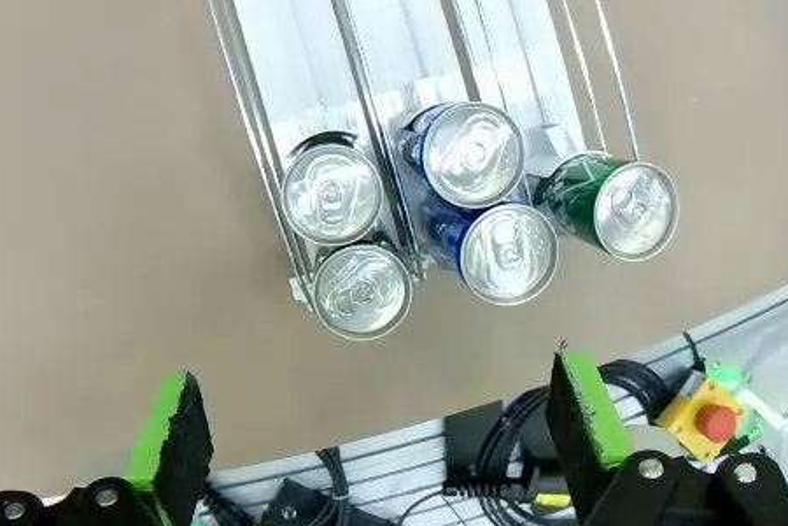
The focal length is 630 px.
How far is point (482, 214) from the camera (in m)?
0.303
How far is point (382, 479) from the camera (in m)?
0.633
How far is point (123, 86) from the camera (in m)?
0.435
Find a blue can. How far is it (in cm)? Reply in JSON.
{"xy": [501, 248], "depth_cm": 30.6}
